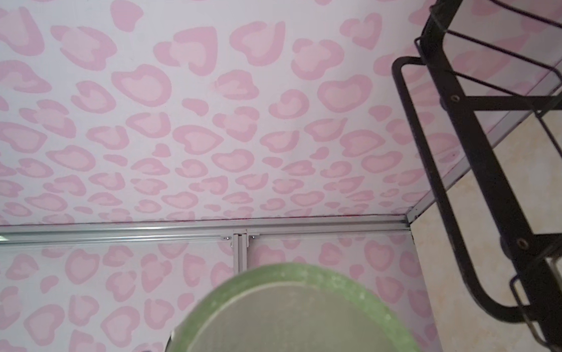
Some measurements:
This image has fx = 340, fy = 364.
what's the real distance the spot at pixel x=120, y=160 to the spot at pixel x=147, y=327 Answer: 33.9 cm
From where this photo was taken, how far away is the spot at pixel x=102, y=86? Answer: 42.8 cm
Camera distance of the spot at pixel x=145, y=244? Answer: 75.8 cm
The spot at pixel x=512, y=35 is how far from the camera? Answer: 39.4 cm
